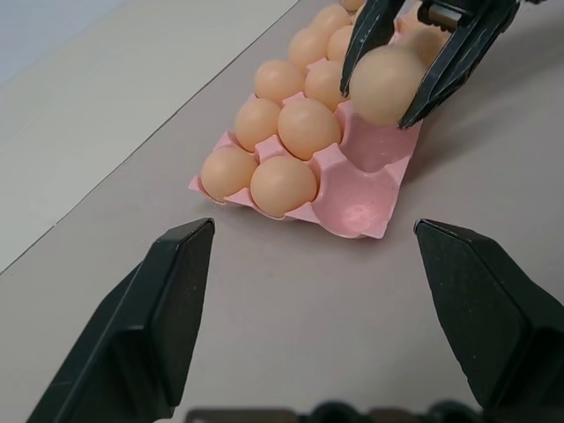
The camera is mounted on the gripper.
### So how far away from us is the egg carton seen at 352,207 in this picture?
8.5 in

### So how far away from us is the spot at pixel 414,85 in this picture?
6.7 in

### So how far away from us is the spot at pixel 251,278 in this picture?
8.4 in

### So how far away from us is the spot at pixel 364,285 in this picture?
7.5 in

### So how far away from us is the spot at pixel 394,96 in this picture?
6.7 in

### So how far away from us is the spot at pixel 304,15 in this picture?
16.1 in

